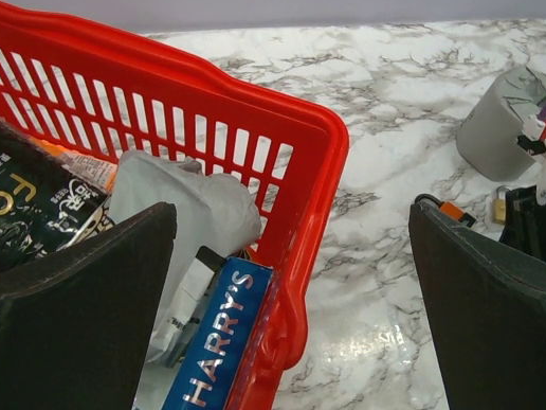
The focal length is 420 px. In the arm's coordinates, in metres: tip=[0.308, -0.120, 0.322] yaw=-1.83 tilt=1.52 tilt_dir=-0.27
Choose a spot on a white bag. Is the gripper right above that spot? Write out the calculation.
White bag: at (195, 209)
Spot straight below the gripper: (272, 286)
Gap right in the image ≈ -0.049 m
Gap up in the image ≈ 0.057 m
Image right, in the arm's axes = (cos(yaw), sin(yaw)) = (cos(-1.83), sin(-1.83)) = (-0.256, -0.967)
Image up, in the arm's axes = (-sin(yaw), cos(yaw)) = (0.967, -0.256)
Move = gap right × image right + gap up × image up = -0.049 × (-0.256, -0.967) + 0.057 × (0.967, -0.256) = (0.068, 0.033) m
New position = tip + move = (0.308, -0.120) + (0.068, 0.033) = (0.376, -0.087) m
Length of the move = √(0.068² + 0.033²) = 0.076 m
Lined up (within 0.02 m)? 0.076 ≥ 0.02, so no
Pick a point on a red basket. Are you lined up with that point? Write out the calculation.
Red basket: at (316, 145)
Spot straight below the gripper: (272, 286)
Gap right in the image ≈ 0.024 m
Gap up in the image ≈ 0.096 m
Image right, in the arm's axes = (cos(yaw), sin(yaw)) = (cos(-1.83), sin(-1.83)) = (-0.256, -0.967)
Image up, in the arm's axes = (-sin(yaw), cos(yaw)) = (0.967, -0.256)
Move = gap right × image right + gap up × image up = 0.024 × (-0.256, -0.967) + 0.096 × (0.967, -0.256) = (0.087, -0.048) m
New position = tip + move = (0.308, -0.120) + (0.087, -0.048) = (0.395, -0.168) m
Length of the move = √(0.087² + (-0.048)²) = 0.099 m
Lined up (within 0.02 m)? 0.099 ≥ 0.02, so no
